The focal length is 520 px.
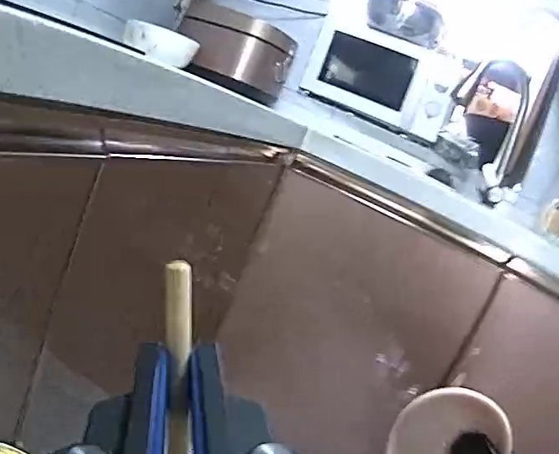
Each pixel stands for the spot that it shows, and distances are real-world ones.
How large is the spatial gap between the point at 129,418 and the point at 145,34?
1097mm

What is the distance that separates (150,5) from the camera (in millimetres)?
1251

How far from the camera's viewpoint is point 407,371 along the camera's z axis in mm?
932

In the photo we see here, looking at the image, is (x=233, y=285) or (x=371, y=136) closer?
(x=233, y=285)

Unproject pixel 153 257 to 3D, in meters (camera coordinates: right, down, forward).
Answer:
(-0.138, 0.034, 0.554)

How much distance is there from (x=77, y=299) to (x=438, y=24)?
4.260 feet

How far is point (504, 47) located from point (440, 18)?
20.7 centimetres

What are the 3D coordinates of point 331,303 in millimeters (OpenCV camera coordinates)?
(99, 142, 957)

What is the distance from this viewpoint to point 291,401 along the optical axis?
996mm

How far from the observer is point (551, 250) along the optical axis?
2.768 feet

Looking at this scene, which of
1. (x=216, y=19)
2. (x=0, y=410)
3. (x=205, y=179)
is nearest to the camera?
(x=0, y=410)

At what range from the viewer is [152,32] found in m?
1.05

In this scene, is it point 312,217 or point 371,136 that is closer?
point 312,217

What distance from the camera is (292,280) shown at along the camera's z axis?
0.97m

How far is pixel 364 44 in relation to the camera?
1402 millimetres

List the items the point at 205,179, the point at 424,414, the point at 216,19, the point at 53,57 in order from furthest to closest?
the point at 216,19 > the point at 205,179 > the point at 53,57 > the point at 424,414

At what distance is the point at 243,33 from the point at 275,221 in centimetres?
53.5

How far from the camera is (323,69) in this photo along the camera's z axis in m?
1.44

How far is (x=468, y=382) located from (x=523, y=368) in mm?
110

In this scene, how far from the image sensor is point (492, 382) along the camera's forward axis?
0.89m

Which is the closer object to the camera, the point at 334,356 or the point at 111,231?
the point at 111,231

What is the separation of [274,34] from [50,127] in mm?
1044

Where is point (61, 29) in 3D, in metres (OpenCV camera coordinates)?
(-0.118, -0.111, 0.254)
